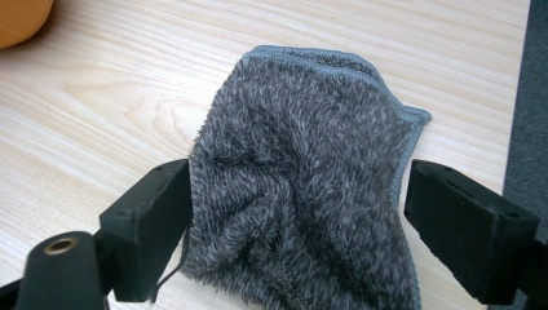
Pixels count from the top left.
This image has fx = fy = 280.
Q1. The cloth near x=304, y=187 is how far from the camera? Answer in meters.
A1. approx. 0.139 meters

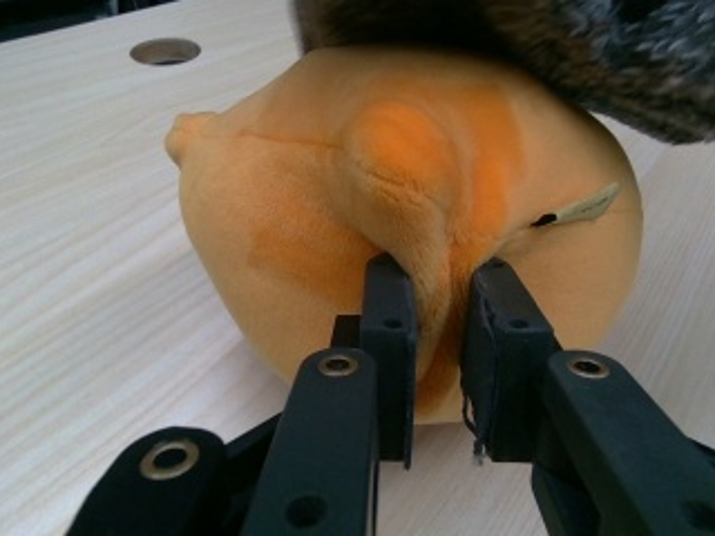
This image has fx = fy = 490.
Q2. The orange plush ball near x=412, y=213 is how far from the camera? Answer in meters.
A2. approx. 0.085 meters

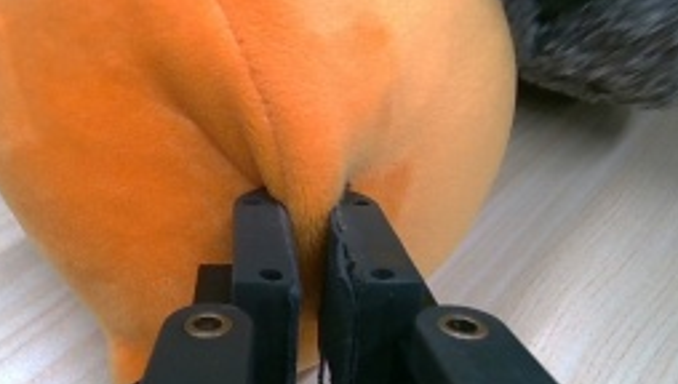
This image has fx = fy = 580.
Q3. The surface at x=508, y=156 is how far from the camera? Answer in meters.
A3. approx. 0.219 meters

